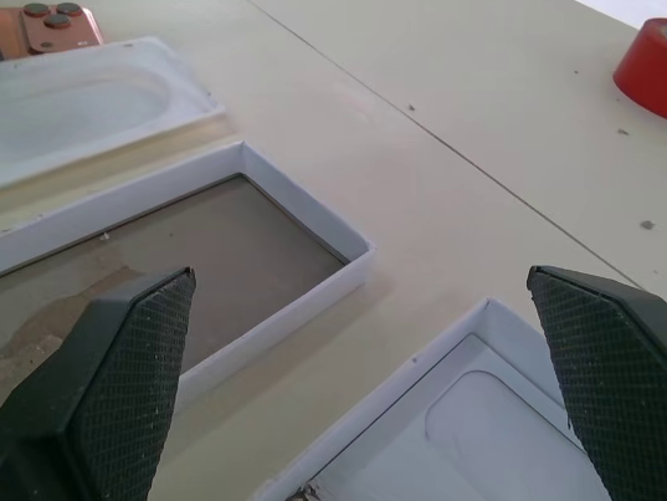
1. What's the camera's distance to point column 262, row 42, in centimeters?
38.2 cm from the camera.
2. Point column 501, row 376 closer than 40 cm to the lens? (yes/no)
yes
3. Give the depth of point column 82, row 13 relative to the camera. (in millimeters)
Close to 342 mm.
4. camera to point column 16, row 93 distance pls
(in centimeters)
Roughly 27.5 cm from the viewpoint.
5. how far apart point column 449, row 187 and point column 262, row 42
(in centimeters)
Best guess: 20.0 cm.
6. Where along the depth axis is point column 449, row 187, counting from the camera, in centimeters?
The camera is 28.7 cm from point column 449, row 187.
